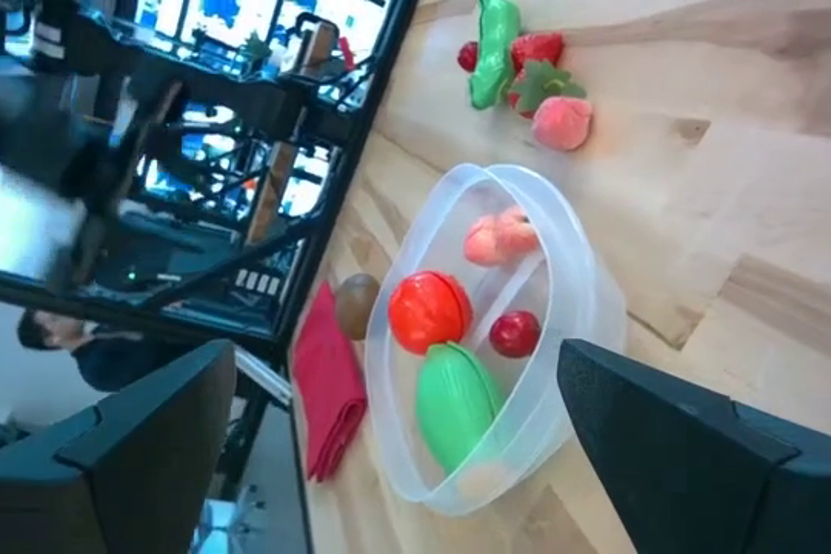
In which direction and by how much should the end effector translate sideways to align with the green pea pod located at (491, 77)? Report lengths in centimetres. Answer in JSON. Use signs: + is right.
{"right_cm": 7.9}
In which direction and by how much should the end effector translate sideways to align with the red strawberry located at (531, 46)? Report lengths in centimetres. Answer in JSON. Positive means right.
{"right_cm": 9.6}
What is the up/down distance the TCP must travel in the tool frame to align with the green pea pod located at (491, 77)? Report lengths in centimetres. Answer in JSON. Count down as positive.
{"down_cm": -6.1}
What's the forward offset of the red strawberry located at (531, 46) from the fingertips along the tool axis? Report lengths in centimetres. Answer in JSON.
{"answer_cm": 25.5}
